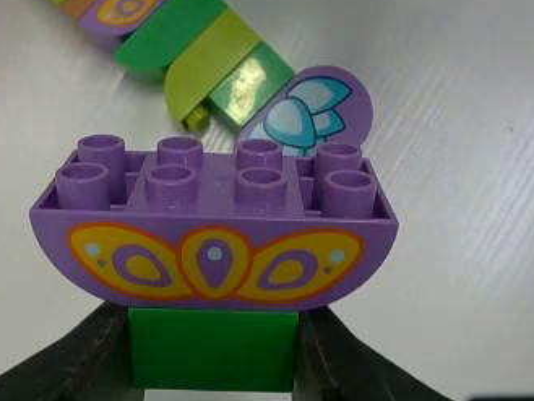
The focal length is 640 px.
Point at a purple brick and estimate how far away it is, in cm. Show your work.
Position in the image: (213, 231)
Opposite edges: (31, 218), (396, 228)
Apparent span = sqrt((396 - 31)**2 + (228 - 218)**2) = 365 px
Real span ~ 6.2 cm
Depth = focal length * real span / apparent span = 640 * 6.2 / 365 = 10.9 cm
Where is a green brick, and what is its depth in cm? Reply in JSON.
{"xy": [184, 348], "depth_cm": 12.2}
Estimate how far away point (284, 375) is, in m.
0.126
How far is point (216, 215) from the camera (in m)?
0.108
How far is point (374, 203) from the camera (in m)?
0.114
